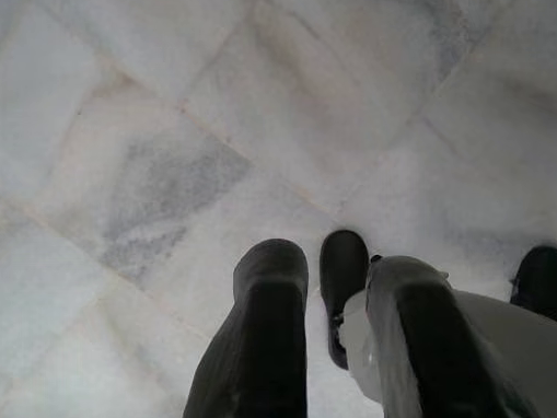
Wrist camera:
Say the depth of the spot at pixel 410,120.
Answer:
61.9 centimetres
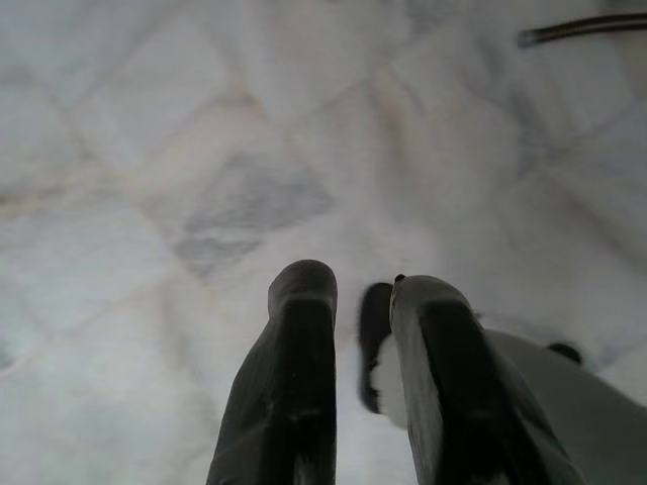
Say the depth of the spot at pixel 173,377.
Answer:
63.2 centimetres
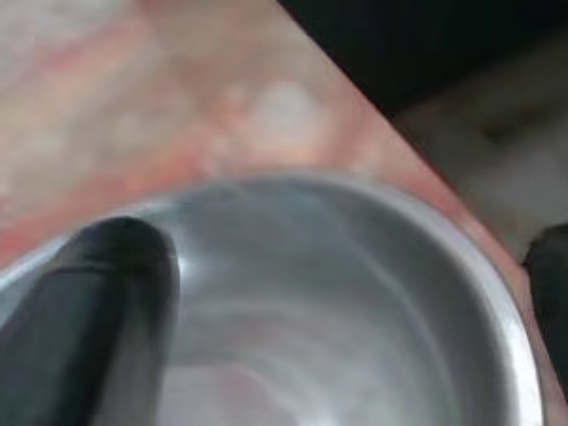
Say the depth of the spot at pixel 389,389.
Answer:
17.0 centimetres
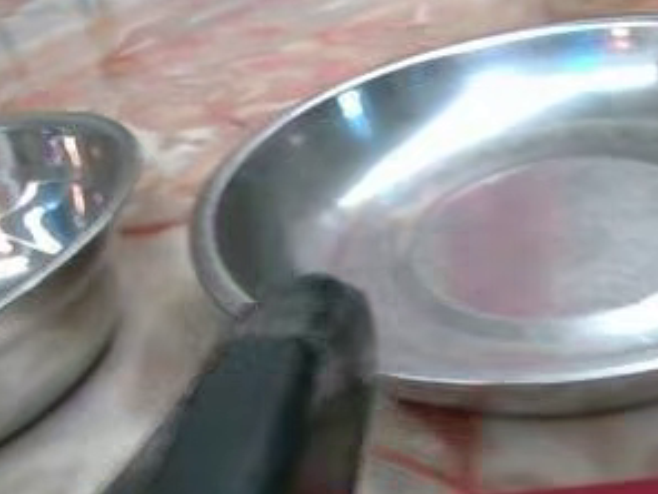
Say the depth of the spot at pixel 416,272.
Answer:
25.1 centimetres
